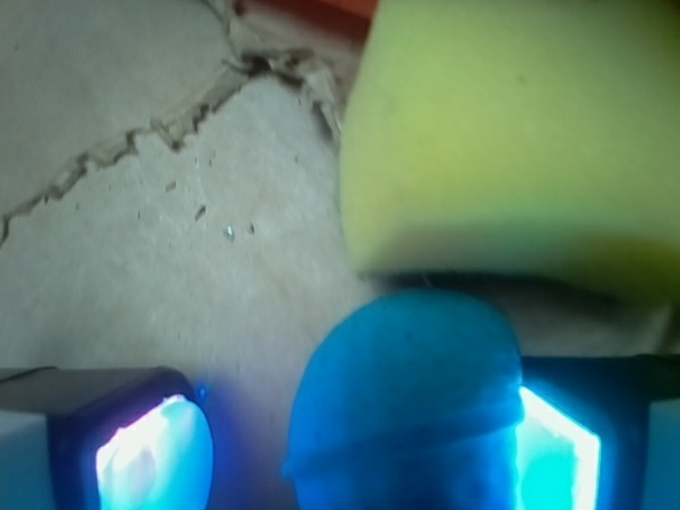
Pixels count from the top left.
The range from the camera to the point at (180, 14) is 7.4 cm.
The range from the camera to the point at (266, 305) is 6.4 cm.
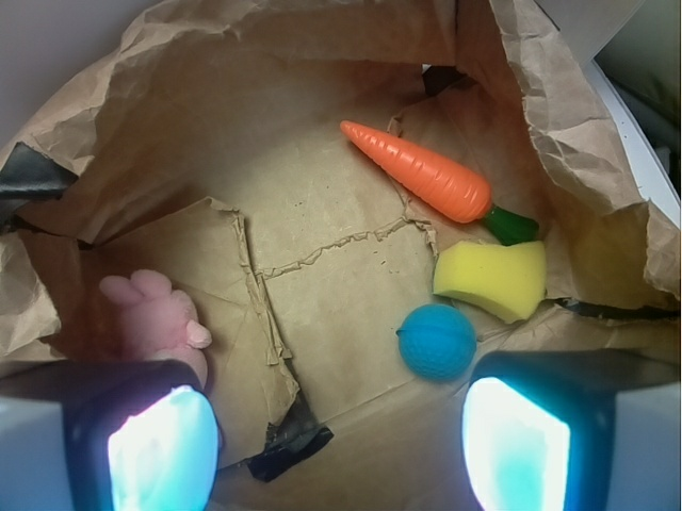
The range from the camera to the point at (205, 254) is 21.1 cm.
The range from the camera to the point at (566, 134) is 11.7 cm.
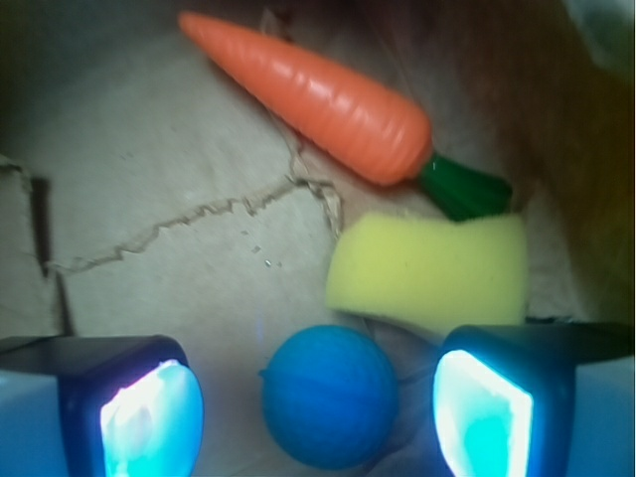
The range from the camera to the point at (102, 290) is 11.7 cm.
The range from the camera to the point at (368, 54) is 12.4 cm.
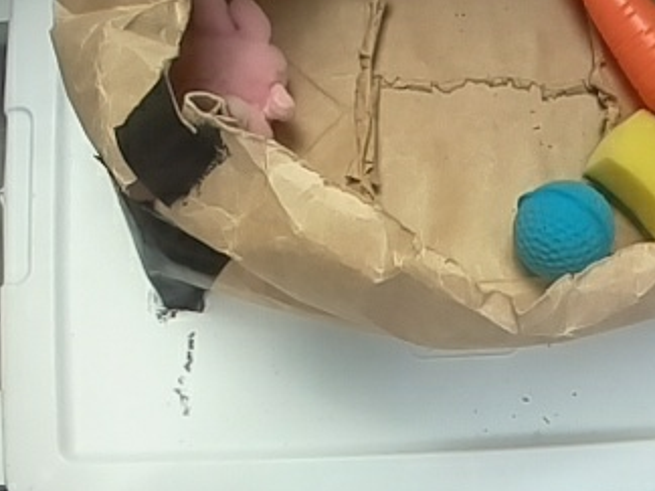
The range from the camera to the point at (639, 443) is 26.1 cm.
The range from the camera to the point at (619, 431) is 26.3 cm.
